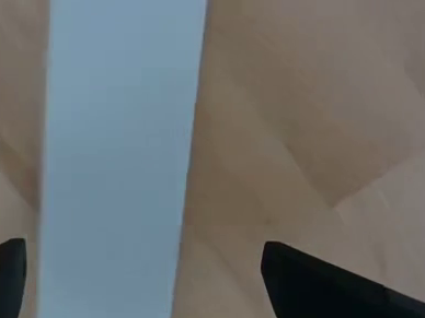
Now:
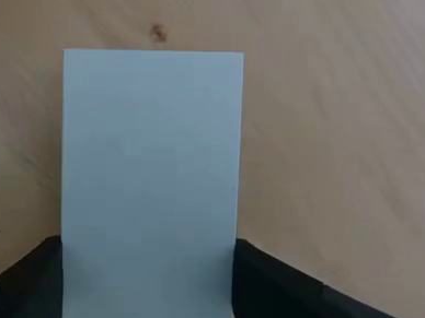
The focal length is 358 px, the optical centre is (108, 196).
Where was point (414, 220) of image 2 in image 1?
out of view
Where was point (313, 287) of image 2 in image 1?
on the gripper
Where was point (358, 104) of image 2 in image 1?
out of view
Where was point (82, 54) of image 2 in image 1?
out of view
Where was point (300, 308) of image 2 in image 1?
on the gripper
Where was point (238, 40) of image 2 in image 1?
out of view
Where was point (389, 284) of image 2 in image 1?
out of view
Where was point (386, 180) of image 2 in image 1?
out of view
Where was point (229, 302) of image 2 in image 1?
on the gripper
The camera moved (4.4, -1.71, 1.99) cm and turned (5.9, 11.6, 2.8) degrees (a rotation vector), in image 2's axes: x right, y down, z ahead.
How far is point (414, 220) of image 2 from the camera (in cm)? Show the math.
Match in image 1: out of view, so can't triangulate
Depth ≈ 12.5 cm
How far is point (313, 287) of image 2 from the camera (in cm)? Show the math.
Match in image 1: it moves with the camera, so can't triangulate
Depth ≈ 7.4 cm
